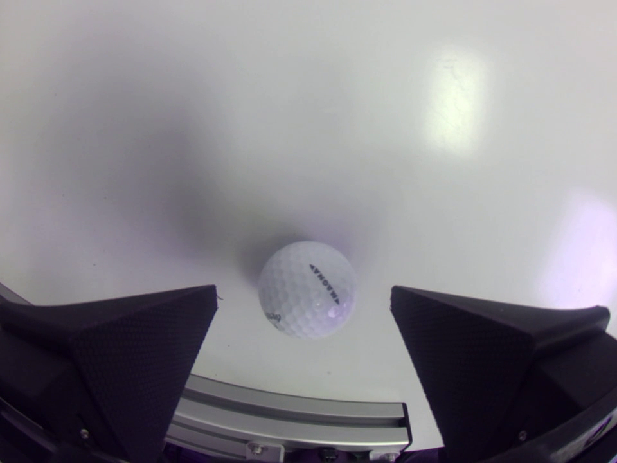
When you look at this photo, can you tell me which of the two, the spot at pixel [321, 289] or the spot at pixel [508, 276], is positioned farther away from the camera that took it? When the spot at pixel [321, 289] and the spot at pixel [508, 276] are compared by camera distance, the farther is the spot at pixel [508, 276].
How far back from the lens is the spot at pixel [220, 431]? The picture puts the spot at pixel [220, 431] at a depth of 164 millimeters.
I want to know how far the spot at pixel [203, 312] is from the spot at pixel [321, 289]. The real-world distance between the spot at pixel [203, 312] and the spot at pixel [321, 289] is approximately 44 millimeters.
The spot at pixel [207, 143] is how far from the camera? The camera is separated from the spot at pixel [207, 143] by 124 millimeters.
Which of the two, the spot at pixel [142, 116] or the spot at pixel [203, 312], is further from the camera? Comparing the spot at pixel [203, 312] and the spot at pixel [142, 116], the more distant object is the spot at pixel [142, 116].
